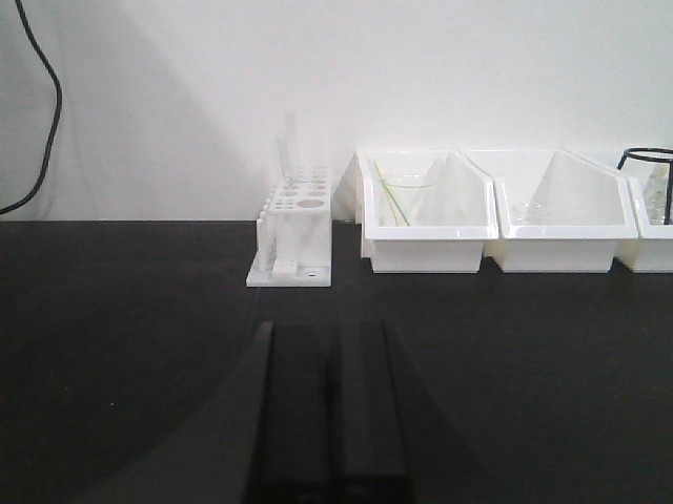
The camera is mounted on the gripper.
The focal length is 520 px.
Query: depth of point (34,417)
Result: The depth of point (34,417) is 39.7 cm.
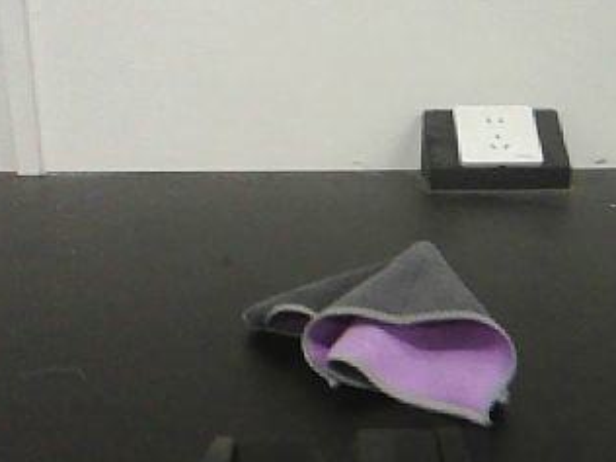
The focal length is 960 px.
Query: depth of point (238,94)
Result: The depth of point (238,94) is 104.9 cm.
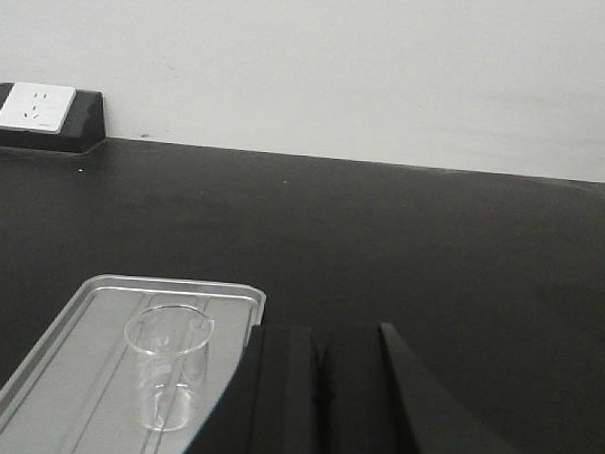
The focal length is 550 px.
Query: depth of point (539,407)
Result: The depth of point (539,407) is 38.3 cm.
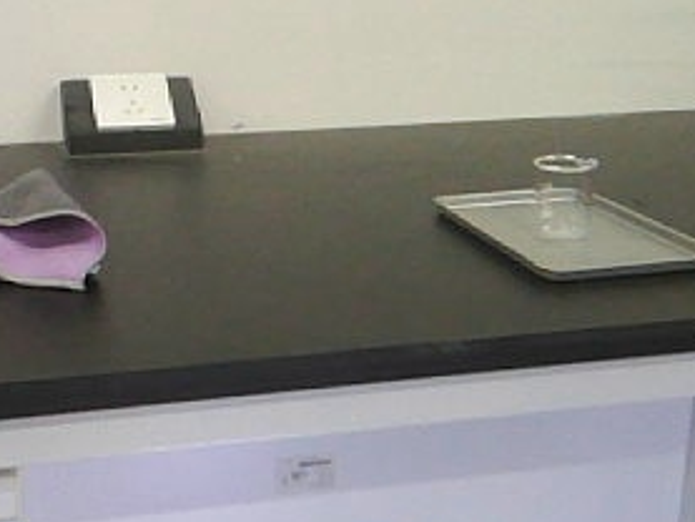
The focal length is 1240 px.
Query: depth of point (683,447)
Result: The depth of point (683,447) is 131.3 cm.
